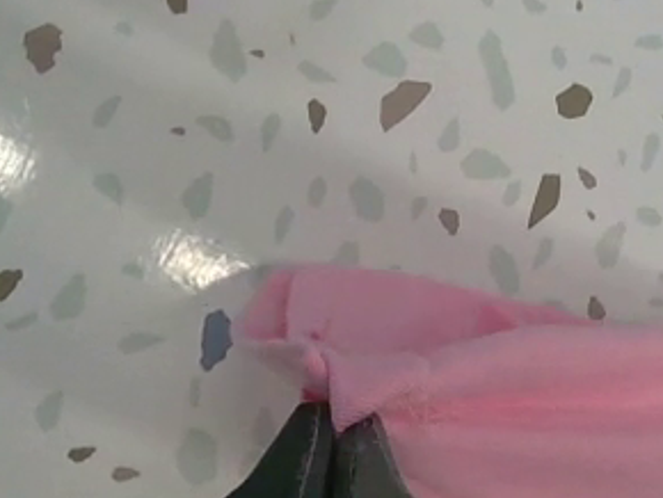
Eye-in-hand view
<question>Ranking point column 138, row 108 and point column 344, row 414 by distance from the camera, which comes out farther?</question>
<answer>The more distant is point column 138, row 108.</answer>
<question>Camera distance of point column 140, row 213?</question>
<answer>About 32 cm.</answer>
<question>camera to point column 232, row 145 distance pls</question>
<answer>Roughly 33 cm from the viewpoint.</answer>
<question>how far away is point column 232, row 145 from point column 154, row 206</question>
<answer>It comes to 4 cm.</answer>
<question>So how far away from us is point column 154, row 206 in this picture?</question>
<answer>Maybe 32 cm.</answer>
